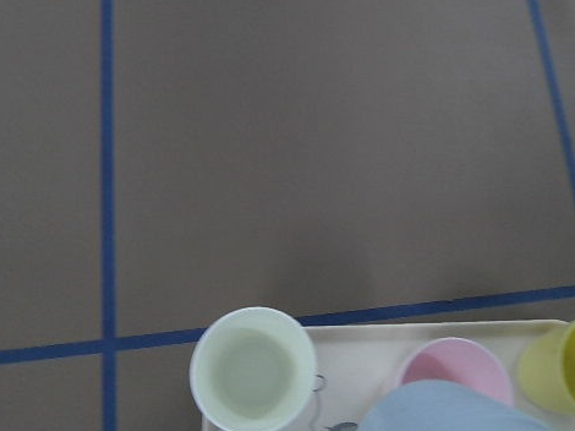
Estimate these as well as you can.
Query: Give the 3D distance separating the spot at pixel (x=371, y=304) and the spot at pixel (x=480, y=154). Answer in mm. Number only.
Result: 169
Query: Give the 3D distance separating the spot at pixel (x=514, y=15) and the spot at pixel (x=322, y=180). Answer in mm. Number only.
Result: 260
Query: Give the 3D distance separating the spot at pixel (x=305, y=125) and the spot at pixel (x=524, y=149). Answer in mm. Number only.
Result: 198
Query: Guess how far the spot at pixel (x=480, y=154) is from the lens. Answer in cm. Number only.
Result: 49.8
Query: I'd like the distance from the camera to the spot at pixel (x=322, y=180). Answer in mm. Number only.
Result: 480
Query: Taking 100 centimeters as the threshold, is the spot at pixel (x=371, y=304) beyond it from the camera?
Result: no
